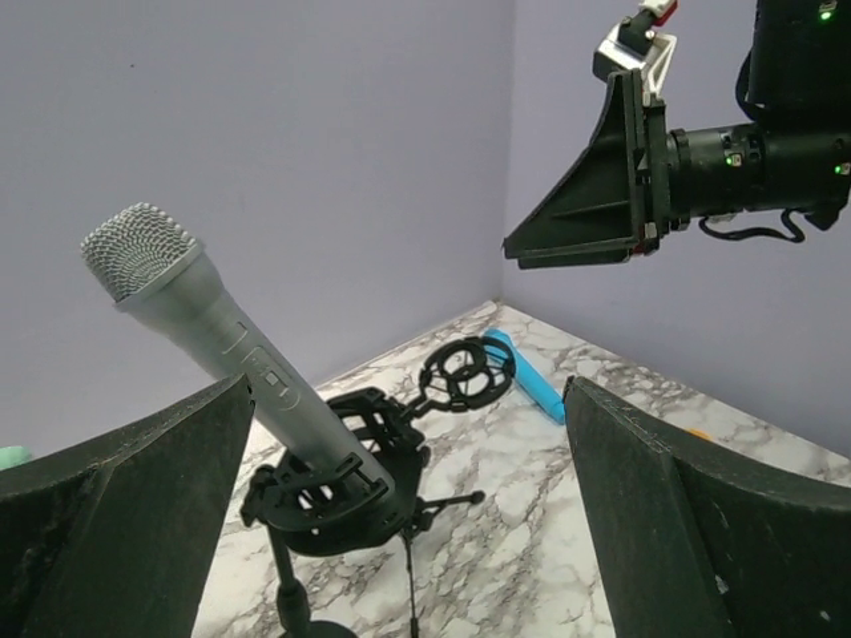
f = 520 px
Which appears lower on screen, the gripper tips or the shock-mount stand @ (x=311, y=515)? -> The shock-mount stand @ (x=311, y=515)
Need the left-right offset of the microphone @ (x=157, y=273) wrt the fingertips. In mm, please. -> 117 millimetres to the left
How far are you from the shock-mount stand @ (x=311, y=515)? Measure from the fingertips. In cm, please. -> Around 17.2 centimetres
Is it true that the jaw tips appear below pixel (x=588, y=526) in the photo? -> No
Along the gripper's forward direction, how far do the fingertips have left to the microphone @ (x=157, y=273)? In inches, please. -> Around 3.5 inches
